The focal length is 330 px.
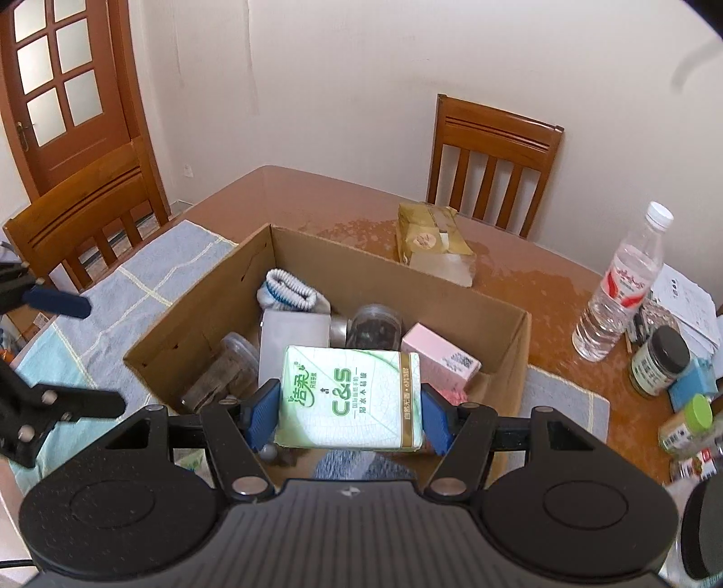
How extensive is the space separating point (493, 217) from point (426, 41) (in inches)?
23.37

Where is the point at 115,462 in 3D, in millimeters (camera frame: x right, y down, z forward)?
(-51, 33, 54)

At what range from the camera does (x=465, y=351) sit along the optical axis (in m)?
0.332

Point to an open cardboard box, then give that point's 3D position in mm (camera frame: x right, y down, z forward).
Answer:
[199, 317], at (-142, 7, 294)

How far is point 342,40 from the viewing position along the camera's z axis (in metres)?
0.834

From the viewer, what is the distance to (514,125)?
75.9 centimetres

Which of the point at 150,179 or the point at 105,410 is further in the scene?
the point at 150,179

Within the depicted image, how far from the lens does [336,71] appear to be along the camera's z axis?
3.039 feet

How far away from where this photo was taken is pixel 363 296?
350 mm

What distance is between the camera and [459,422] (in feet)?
0.306

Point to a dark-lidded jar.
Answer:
(660,362)

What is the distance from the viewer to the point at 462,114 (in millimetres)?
800

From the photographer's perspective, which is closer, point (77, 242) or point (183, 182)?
point (77, 242)

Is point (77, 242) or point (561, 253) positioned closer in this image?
point (77, 242)

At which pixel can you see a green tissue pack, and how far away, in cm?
(348, 398), 12.2 cm

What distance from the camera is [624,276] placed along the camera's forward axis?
266 millimetres

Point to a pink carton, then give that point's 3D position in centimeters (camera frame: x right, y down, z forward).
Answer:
(441,358), at (8.6, 4.6, 31.1)

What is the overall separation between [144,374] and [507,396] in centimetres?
29.9

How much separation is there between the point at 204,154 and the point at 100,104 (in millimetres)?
756

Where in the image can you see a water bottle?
[624, 290]

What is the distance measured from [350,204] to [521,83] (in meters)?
0.660

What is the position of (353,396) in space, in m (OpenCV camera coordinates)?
(0.001, 0.032, 0.123)
